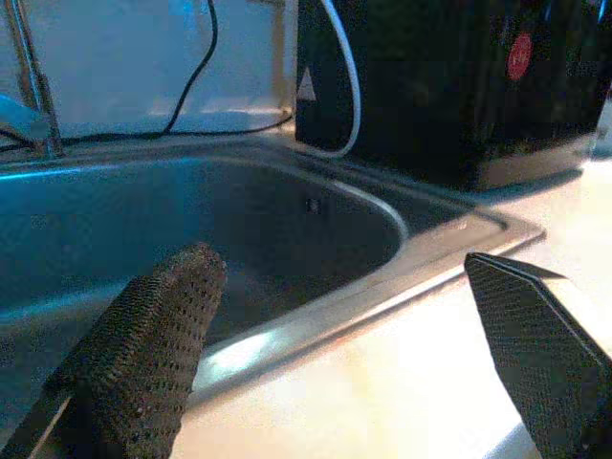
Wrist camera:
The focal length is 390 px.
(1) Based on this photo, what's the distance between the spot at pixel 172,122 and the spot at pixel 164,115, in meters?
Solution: Close to 0.015 meters.
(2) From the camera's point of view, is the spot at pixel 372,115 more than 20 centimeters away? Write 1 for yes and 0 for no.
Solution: 1
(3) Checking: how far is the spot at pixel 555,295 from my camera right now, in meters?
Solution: 0.070 meters, roughly.
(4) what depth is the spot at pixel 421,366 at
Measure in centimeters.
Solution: Looks like 15.6 centimeters.
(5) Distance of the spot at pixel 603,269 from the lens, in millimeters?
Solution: The spot at pixel 603,269 sits about 243 millimeters away.
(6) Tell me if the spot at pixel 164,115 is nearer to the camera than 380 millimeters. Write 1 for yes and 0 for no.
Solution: 0
